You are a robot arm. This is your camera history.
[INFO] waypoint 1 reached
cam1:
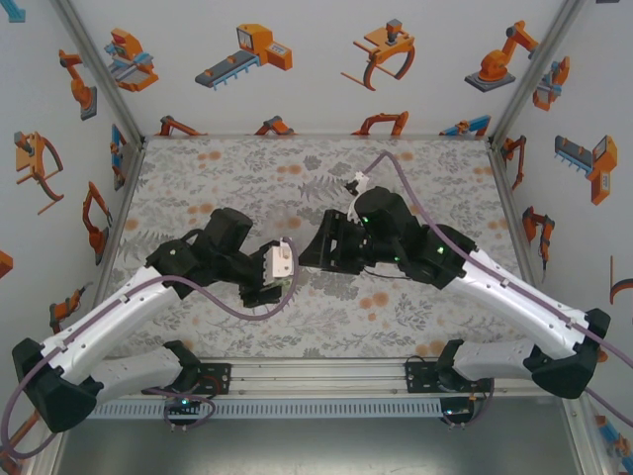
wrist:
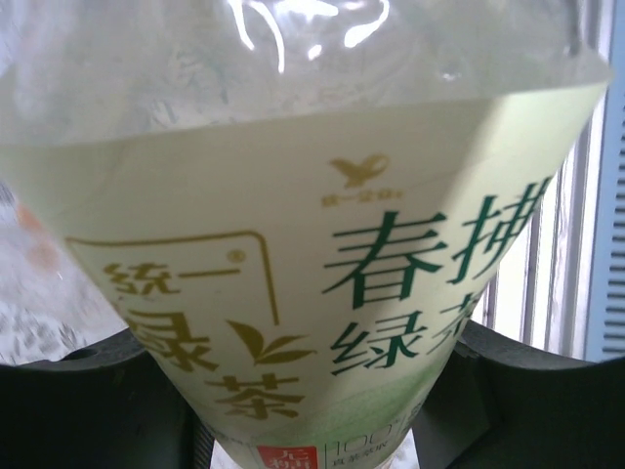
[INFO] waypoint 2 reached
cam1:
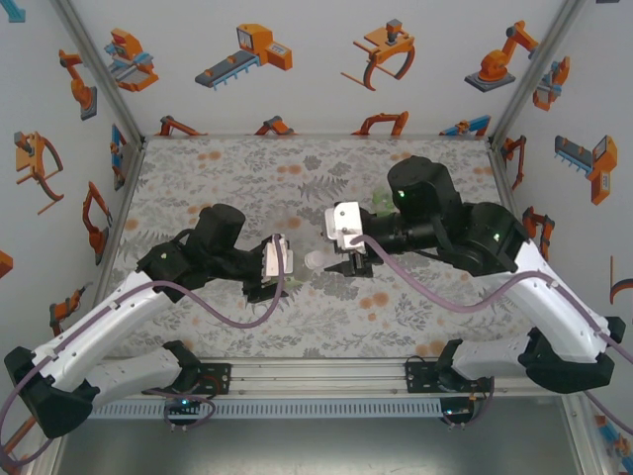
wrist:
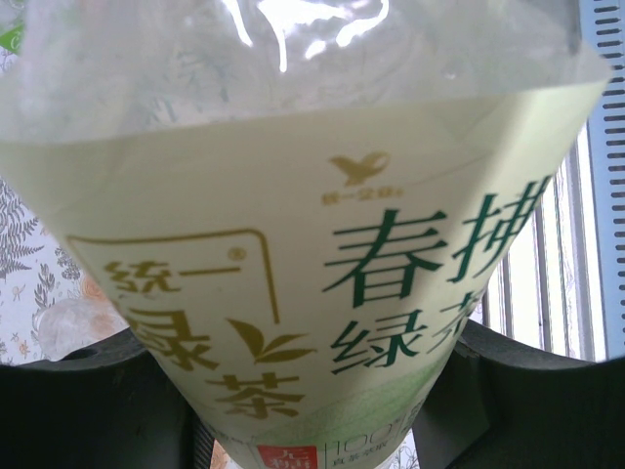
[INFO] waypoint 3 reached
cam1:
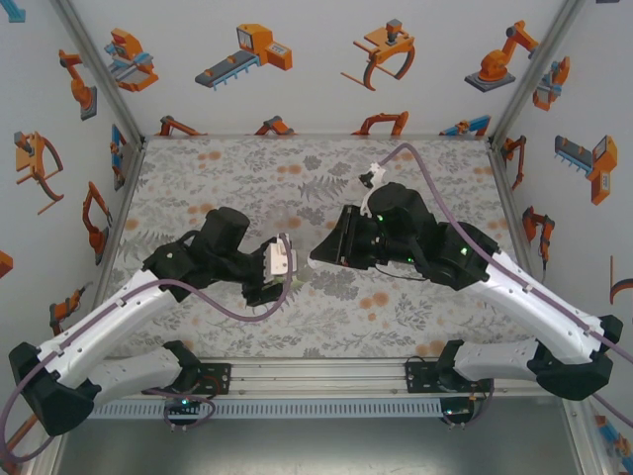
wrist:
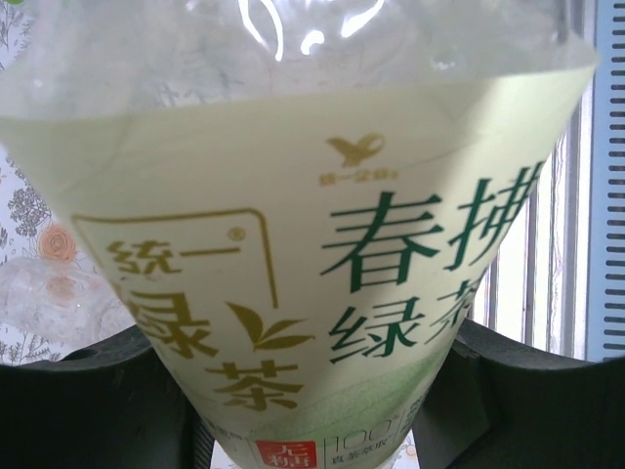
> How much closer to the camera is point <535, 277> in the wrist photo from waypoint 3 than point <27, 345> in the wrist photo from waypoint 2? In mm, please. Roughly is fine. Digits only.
96
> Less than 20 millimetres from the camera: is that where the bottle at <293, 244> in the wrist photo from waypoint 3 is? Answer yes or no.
no
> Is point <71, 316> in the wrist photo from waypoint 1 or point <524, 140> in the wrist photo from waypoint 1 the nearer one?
point <524, 140> in the wrist photo from waypoint 1
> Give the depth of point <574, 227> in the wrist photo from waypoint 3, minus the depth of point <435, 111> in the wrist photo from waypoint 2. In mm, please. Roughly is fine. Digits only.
269
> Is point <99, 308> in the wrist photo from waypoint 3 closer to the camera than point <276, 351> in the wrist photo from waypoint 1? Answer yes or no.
no
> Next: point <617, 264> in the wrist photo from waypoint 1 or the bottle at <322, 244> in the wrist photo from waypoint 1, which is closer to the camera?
bottle at <322, 244> in the wrist photo from waypoint 1
